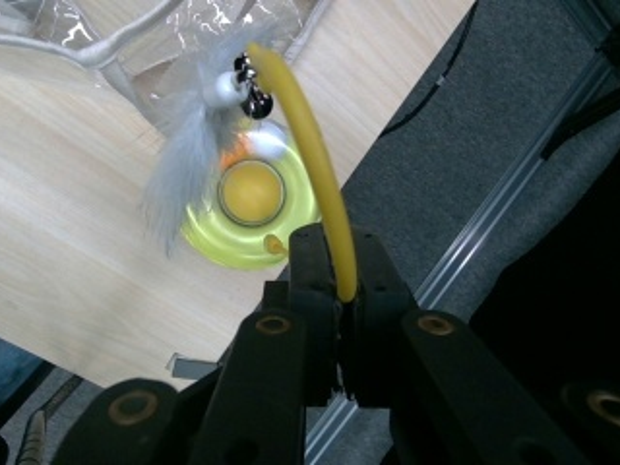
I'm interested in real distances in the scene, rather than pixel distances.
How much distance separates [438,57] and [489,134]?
0.871ft

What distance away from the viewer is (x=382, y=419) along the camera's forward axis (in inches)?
49.81

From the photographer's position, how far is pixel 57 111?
1.157 ft

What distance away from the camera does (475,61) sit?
115.0cm

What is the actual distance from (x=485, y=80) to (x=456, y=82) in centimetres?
9.2

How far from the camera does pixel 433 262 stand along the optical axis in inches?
48.81

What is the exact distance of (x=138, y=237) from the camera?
392 mm

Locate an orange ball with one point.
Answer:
[250,190]

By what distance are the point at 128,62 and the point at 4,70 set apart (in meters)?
0.098

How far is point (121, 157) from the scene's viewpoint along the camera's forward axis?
0.374 m

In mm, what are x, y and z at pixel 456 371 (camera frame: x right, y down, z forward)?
(21, 20, 61)

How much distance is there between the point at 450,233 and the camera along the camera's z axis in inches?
48.74

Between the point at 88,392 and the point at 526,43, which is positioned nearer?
the point at 88,392

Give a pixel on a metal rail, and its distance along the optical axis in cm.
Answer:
[485, 214], 125.3 cm

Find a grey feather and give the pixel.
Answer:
(175,175)

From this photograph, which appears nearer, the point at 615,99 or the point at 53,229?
the point at 53,229

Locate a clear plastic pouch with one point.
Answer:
[107, 39]

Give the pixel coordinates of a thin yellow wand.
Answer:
[310,146]

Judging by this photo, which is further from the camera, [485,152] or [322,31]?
[485,152]

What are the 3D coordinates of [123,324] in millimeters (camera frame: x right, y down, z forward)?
(-183, 90, 404)

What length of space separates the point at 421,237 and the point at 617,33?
2.643ft

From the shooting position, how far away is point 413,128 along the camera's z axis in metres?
1.140
